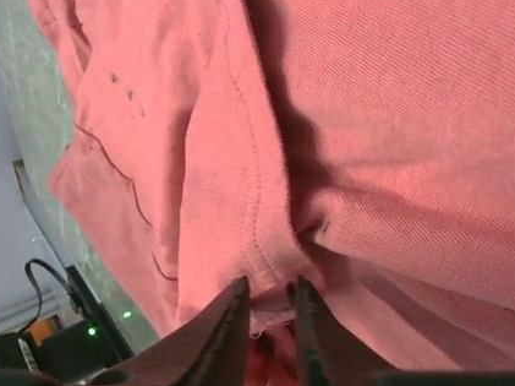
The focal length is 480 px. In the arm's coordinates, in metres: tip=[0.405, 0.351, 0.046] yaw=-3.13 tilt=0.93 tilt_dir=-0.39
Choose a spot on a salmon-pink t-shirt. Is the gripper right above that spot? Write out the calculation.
Salmon-pink t-shirt: pixel (463, 121)
Where the gripper would land: (280, 284)
Gap right in the picture: about 0.046 m
Gap up in the picture: about 0.062 m
Picture right, in the arm's axes = (cos(yaw), sin(yaw)) = (cos(-3.13), sin(-3.13)) = (-1.000, -0.012)
Picture up, in the arm's axes = (-sin(yaw), cos(yaw)) = (0.012, -1.000)
Move = gap right * picture right + gap up * picture up = 0.046 * (-1.000, -0.012) + 0.062 * (0.012, -1.000) = (-0.045, -0.063) m
New position = tip + move = (0.405, 0.351) + (-0.045, -0.063) = (0.360, 0.288) m
Distance to move = sqrt((-0.045)^2 + (-0.063)^2) = 0.077 m
Lined up (within 0.02 m)? 0.077 >= 0.02, so no
